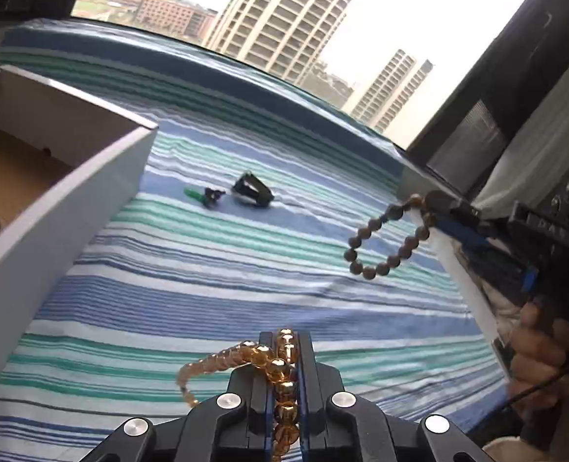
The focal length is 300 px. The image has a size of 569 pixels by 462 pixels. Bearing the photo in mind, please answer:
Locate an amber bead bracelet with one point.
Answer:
[231,362]

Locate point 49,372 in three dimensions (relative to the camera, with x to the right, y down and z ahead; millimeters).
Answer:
(-179, 101, 158)

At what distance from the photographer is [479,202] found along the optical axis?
1181 mm

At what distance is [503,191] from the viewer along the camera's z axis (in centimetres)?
107.9

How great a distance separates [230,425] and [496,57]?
1.300 m

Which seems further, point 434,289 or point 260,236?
point 434,289

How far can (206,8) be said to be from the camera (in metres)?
0.623

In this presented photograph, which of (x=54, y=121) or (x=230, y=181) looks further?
(x=230, y=181)

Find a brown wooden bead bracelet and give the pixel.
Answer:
(376, 246)

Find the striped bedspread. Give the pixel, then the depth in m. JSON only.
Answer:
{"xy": [236, 282], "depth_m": 0.337}

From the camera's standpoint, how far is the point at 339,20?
0.734 metres

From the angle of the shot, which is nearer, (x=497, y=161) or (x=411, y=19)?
(x=411, y=19)

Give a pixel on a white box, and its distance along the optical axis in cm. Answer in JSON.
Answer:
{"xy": [40, 233], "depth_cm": 15.7}

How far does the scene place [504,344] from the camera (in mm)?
660

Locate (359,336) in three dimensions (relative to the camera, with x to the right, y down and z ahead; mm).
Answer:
(102, 140, 379)

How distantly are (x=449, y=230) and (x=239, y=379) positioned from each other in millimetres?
192

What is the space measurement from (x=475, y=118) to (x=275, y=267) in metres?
1.189

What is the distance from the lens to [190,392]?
0.706 feet

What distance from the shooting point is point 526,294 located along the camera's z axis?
0.632ft

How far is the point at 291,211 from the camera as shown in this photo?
525 mm

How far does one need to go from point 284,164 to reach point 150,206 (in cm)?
37.7
